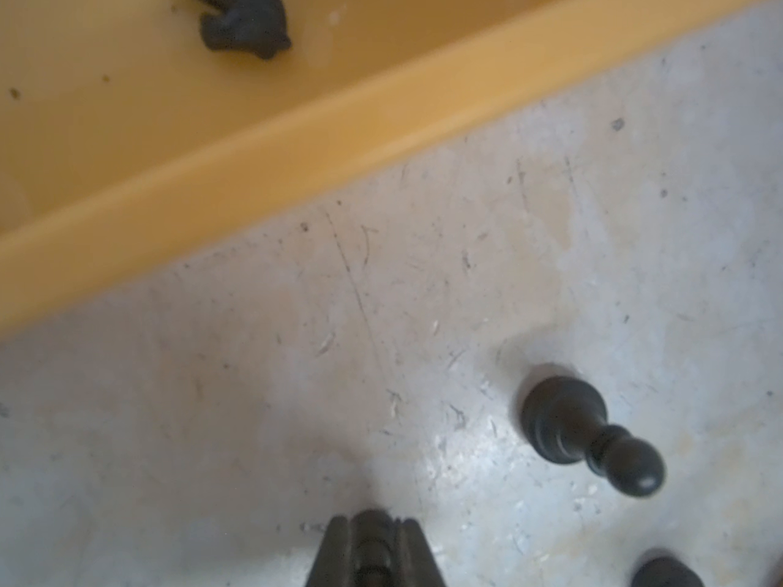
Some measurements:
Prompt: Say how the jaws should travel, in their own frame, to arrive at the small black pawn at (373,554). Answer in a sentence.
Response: Move the gripper 0.1 inches to the right, 0.1 inches down and 0.2 inches back.

